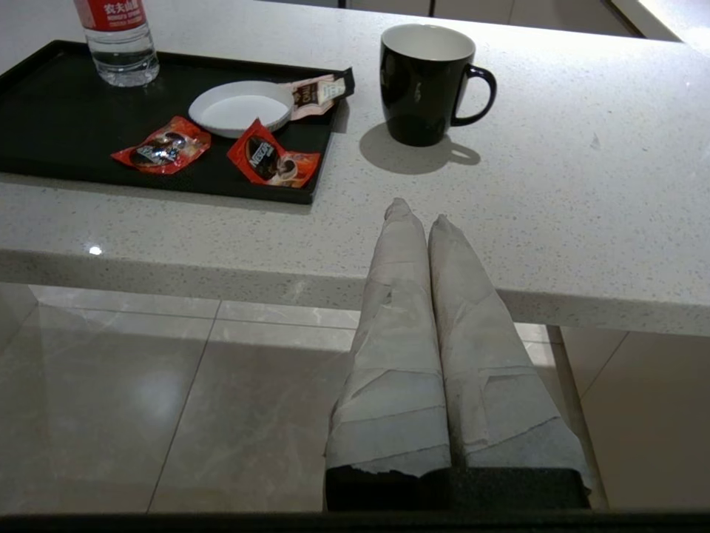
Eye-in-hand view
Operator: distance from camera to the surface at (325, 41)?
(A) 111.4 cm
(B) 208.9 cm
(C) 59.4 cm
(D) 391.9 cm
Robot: (C) 59.4 cm
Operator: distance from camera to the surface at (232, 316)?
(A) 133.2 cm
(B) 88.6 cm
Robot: (A) 133.2 cm
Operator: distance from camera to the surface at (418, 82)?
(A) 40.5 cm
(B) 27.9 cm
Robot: (A) 40.5 cm
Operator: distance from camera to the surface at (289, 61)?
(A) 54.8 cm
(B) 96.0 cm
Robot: (A) 54.8 cm
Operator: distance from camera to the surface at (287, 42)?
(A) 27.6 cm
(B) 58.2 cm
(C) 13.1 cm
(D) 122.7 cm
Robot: (B) 58.2 cm
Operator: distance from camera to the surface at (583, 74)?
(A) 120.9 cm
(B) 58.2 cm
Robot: (B) 58.2 cm
